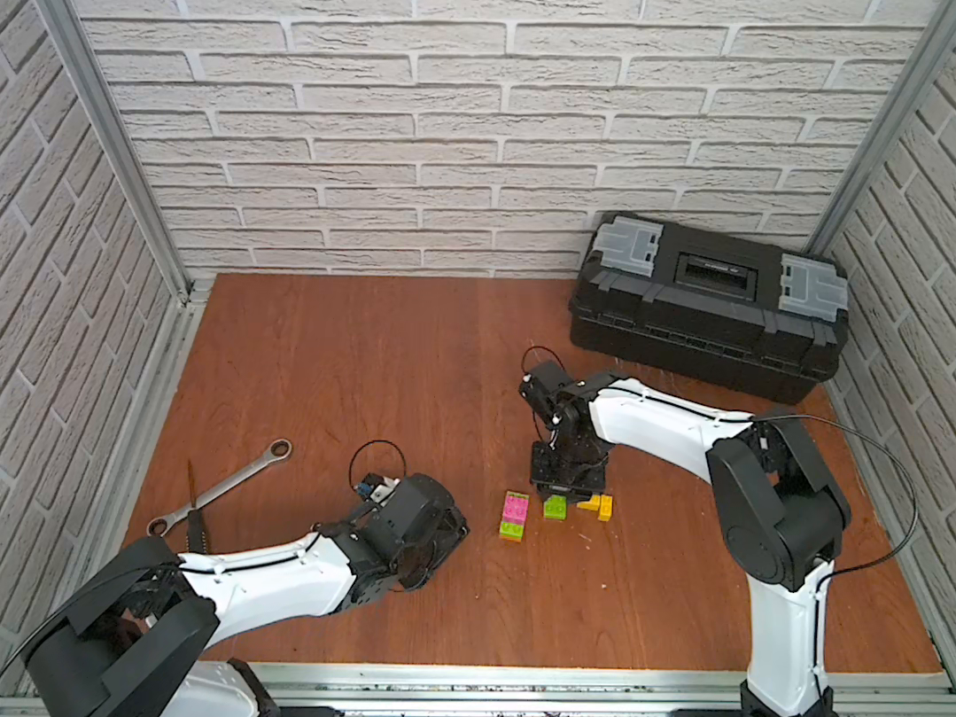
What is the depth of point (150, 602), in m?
0.490
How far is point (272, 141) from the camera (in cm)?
103.4
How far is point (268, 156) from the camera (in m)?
1.057
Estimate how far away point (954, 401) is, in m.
0.865
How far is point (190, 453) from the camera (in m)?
1.004
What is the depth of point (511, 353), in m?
1.136
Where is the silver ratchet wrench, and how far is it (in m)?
(279, 452), 0.992 m
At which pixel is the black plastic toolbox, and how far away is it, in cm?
(740, 315), 96.6 cm
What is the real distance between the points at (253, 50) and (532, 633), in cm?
89.3
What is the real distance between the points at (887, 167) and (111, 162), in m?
1.225
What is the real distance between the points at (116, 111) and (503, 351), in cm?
72.3
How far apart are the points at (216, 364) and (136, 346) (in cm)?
14.3
